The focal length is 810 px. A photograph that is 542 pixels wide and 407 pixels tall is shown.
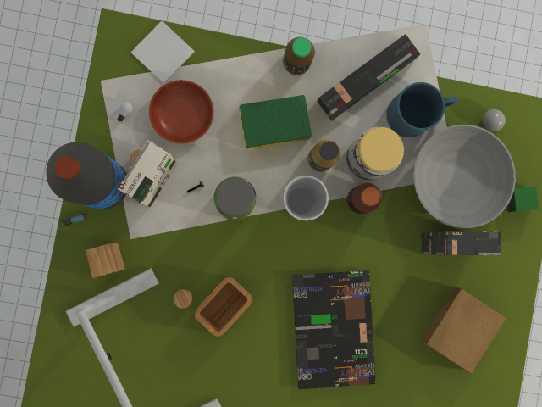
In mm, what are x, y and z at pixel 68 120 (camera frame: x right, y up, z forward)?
(-515, 210, 2089)

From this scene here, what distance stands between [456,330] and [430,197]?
23.4cm

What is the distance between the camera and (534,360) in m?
2.12

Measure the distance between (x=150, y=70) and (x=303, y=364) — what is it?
22.63 inches

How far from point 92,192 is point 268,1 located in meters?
1.11

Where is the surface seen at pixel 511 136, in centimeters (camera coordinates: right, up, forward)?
(43.4, 12.0, 145.6)

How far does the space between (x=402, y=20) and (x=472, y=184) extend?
2.729 feet

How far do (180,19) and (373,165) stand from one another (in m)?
0.99

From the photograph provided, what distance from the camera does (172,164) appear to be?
135.8 centimetres

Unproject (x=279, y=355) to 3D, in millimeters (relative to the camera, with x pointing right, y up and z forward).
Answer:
(16, -265, 1417)

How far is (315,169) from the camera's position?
4.631 feet

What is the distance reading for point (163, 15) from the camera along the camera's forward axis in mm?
2114

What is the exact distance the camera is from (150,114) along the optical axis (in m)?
1.40

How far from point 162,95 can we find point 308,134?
26.3cm

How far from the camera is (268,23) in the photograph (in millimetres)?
2126

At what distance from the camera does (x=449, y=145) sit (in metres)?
1.44

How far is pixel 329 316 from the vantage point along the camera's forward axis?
1410 mm

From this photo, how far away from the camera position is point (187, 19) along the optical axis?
211.6 cm
